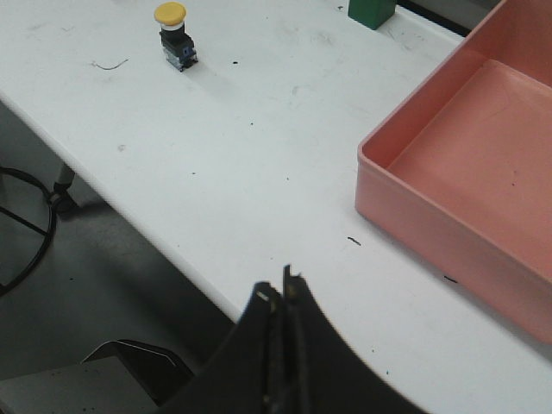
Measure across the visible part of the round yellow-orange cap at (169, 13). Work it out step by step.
True size ≈ 3.6 cm
Opposite edges: (154, 13), (185, 13)
Size in pixels = 185 - 154 = 31 px
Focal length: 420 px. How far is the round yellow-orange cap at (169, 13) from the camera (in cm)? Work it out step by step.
Depth = focal length · true size / size in pixels = 420 · 3.6 / 31 = 48.8 cm
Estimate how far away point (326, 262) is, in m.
0.425
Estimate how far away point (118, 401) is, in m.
0.756
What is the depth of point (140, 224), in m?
0.454
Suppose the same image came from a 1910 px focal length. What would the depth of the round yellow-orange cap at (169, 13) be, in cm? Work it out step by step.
Depth = focal length · true size / size in pixels = 1910 · 3.6 / 31 = 221.8 cm
